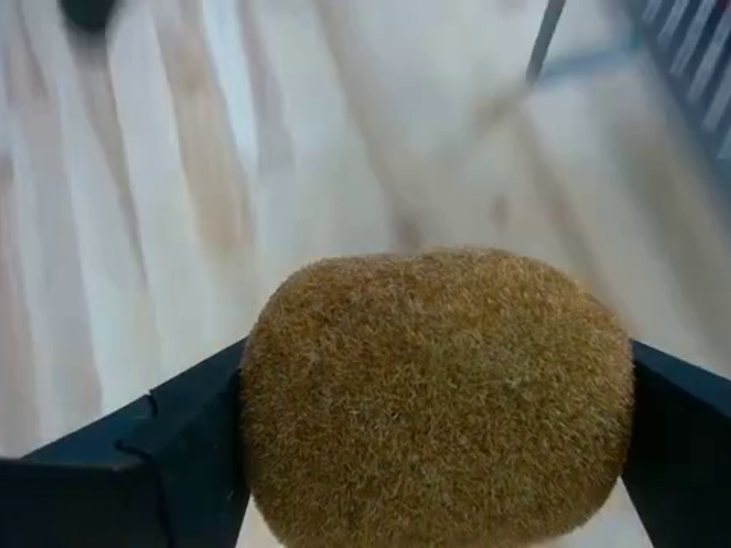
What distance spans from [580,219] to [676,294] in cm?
8.1

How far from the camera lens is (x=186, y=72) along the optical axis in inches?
16.33

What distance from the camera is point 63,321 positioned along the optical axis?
14.48 inches

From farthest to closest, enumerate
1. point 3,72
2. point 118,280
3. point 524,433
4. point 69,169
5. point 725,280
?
1. point 3,72
2. point 69,169
3. point 118,280
4. point 725,280
5. point 524,433

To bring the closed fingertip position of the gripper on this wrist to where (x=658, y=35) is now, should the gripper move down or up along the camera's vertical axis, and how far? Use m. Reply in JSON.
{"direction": "up", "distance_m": 0.131}

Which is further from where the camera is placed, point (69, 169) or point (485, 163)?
point (69, 169)

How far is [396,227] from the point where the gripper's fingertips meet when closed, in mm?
254

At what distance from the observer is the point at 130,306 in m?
0.365

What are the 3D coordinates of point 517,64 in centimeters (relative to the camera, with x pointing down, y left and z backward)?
(-16.5, -11.9, -38.1)

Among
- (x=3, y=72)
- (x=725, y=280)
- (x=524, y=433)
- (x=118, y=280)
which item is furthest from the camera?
(x=3, y=72)

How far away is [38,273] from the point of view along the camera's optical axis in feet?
1.249

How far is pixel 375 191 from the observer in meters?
0.367

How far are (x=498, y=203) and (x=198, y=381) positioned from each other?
0.307 meters

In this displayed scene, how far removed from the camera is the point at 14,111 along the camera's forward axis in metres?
0.423

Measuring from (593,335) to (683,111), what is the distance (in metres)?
0.200

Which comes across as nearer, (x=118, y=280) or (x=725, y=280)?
(x=725, y=280)

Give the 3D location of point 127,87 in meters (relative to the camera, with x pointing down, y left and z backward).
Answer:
(-0.154, 0.196, -0.418)

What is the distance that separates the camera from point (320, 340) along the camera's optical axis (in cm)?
7.5

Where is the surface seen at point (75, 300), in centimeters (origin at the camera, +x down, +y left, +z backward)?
(1.9, 21.0, -37.1)

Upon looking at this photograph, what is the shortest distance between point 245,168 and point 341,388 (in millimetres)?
338

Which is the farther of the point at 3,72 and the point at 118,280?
the point at 3,72

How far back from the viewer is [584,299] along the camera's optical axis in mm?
75

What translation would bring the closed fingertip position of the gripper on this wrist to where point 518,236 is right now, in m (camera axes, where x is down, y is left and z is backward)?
(-0.044, -0.091, -0.236)

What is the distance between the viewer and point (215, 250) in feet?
1.211

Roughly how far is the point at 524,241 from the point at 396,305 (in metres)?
0.291

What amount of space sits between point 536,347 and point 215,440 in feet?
0.163

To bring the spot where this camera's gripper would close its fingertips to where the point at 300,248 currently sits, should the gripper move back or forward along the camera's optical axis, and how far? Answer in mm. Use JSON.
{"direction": "forward", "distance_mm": 253}
